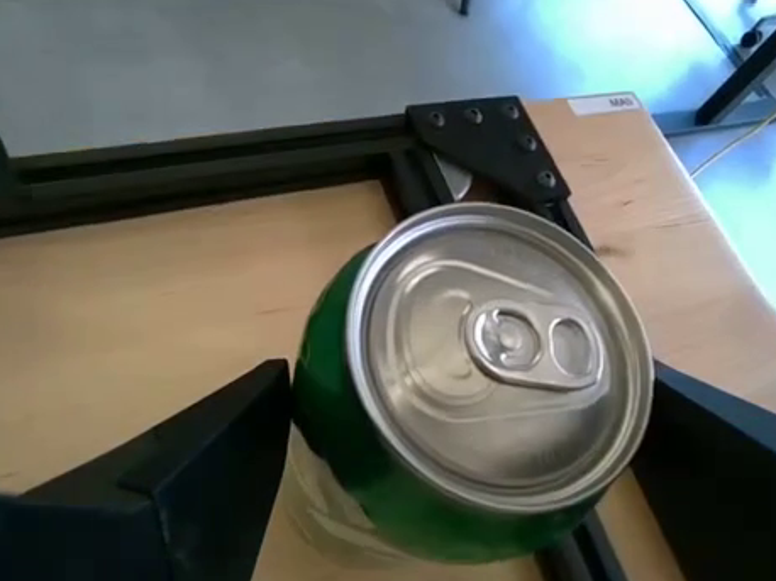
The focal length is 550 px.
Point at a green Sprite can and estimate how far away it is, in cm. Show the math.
Pixel: (470, 397)
Edges: (293, 382), (651, 382)
Span in the image = 651 - 293 = 358 px
True span ≈ 6.3 cm
Depth = focal length * true span / span in the image = 550 * 6.3 / 358 = 9.7 cm
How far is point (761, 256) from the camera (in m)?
1.61
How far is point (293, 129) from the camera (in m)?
0.24
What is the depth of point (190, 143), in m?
0.22
